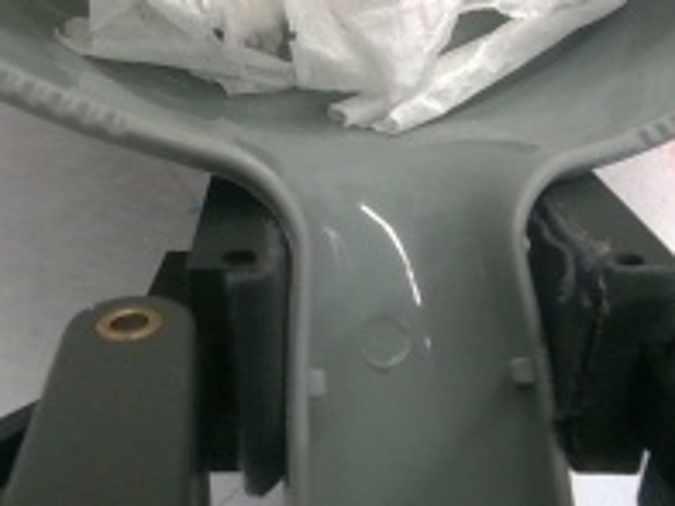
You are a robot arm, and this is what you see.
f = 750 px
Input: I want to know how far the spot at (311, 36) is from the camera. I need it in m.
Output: 0.103 m.
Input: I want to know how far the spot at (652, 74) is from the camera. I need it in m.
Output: 0.103 m.
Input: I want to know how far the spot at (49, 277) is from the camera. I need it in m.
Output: 0.142 m.
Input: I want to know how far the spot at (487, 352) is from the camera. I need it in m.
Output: 0.084 m.
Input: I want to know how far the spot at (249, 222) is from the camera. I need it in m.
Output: 0.089 m.
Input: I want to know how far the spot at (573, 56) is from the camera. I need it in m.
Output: 0.110 m.
